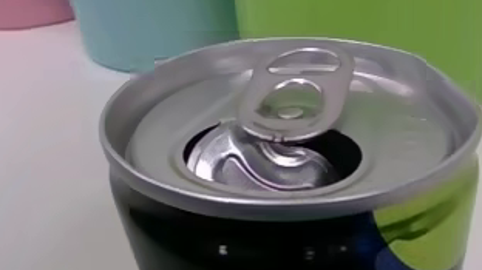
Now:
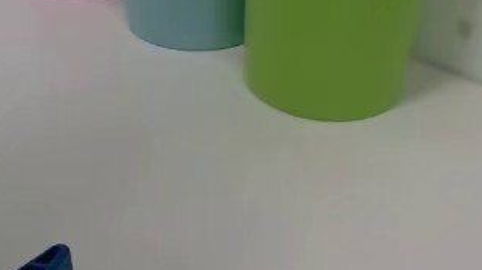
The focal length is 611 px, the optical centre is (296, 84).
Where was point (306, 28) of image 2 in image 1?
out of view
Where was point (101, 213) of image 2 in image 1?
out of view
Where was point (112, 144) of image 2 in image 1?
[42, 234]
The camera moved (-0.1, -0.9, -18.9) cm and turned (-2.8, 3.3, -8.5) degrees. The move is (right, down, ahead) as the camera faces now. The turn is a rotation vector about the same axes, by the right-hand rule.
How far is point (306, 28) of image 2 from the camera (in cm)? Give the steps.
Same point in image 1: out of view, so can't triangulate
Depth by eye ≈ 47.6 cm
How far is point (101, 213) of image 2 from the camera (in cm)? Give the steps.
Same point in image 1: out of view, so can't triangulate
Depth by eye ≈ 40.1 cm
